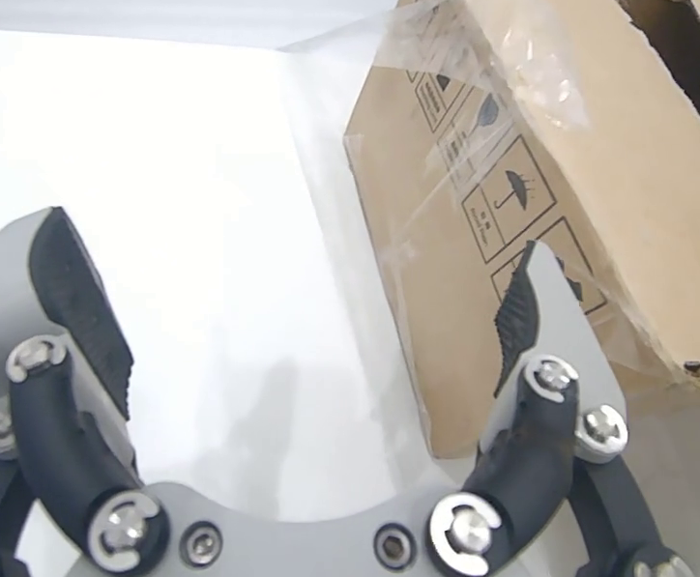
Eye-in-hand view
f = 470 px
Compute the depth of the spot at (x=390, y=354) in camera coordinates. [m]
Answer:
0.29 m
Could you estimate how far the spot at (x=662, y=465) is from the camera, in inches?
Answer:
12 in
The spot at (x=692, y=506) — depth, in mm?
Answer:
311 mm
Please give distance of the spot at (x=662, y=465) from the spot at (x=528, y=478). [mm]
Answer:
304 mm
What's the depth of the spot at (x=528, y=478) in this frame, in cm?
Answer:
7 cm
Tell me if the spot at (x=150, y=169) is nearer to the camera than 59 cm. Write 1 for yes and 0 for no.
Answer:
1
